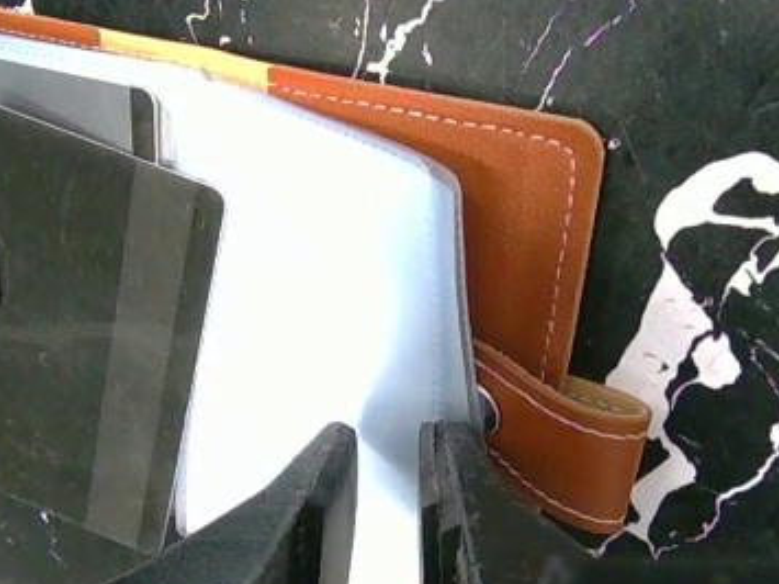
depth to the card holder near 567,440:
5.4in.
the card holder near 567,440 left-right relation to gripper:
Right.
